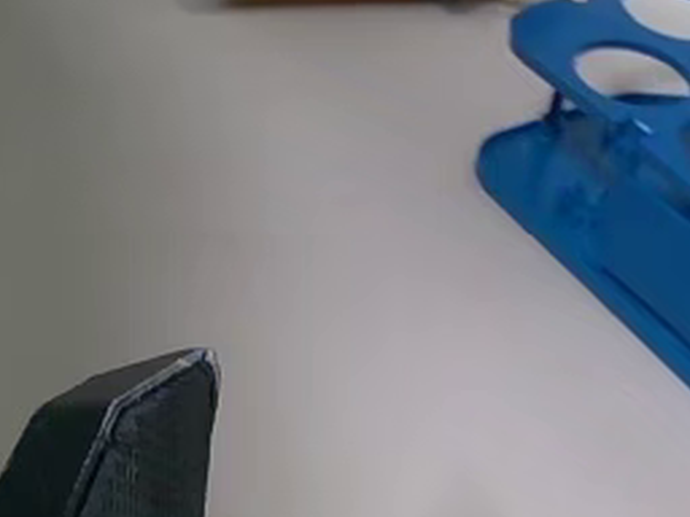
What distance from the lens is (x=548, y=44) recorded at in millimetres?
246

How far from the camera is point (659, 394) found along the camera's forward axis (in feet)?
0.756

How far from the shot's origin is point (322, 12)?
0.323 m

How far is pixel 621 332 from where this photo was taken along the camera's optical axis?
0.799 ft

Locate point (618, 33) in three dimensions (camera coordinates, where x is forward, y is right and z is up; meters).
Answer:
(0.255, 0.065, 0.053)

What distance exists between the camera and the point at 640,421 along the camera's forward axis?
22.3cm

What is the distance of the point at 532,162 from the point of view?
26.5 centimetres

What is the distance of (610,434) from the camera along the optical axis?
0.718ft

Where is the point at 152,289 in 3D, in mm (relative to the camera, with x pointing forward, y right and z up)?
(234, -41, -7)

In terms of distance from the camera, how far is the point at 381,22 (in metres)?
0.323

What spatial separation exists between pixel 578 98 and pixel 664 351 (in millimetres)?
59

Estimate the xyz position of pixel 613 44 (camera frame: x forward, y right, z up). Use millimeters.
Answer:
(253, 63, 50)

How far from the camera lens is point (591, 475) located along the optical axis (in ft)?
0.689
